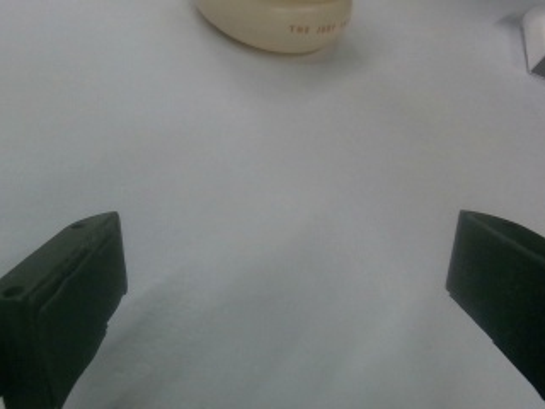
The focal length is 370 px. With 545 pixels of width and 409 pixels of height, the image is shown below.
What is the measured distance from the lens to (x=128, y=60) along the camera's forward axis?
185mm

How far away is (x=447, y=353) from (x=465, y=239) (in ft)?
0.218

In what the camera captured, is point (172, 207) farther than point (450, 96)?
No

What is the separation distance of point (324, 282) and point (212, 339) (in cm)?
4.7

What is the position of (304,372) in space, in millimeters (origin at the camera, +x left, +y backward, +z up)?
(-10, -118, -53)

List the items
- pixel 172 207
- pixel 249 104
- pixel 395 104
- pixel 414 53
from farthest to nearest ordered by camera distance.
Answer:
pixel 414 53
pixel 395 104
pixel 249 104
pixel 172 207

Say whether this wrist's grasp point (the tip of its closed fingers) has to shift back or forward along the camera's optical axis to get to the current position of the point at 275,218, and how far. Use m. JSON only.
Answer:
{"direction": "forward", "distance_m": 0.037}

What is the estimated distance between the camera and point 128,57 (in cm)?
18.7

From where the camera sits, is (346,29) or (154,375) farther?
(346,29)

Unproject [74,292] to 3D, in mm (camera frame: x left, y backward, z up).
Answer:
(37, -66, -16)

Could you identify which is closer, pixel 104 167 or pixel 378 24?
pixel 104 167

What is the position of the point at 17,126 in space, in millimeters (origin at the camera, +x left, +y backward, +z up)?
(103, -143, 31)

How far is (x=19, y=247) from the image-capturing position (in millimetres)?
115

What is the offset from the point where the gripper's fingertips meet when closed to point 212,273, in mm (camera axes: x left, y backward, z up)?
(24, -15, -17)

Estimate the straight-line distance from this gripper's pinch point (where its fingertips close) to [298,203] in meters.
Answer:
0.046

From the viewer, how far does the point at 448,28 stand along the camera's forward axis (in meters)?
0.318

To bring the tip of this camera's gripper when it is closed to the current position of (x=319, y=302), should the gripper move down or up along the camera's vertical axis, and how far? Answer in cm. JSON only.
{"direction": "down", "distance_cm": 2.8}

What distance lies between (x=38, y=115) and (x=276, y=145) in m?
0.104

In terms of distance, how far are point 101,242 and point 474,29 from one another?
1.205ft

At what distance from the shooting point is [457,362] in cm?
13.5

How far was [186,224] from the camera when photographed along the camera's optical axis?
13.8 centimetres

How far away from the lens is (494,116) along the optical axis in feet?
0.812

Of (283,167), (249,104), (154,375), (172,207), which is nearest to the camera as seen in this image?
(154,375)

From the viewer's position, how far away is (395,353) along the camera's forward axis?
13.0 centimetres

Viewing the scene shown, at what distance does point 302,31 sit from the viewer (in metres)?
0.206

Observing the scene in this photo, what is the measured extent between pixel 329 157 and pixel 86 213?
0.111 metres
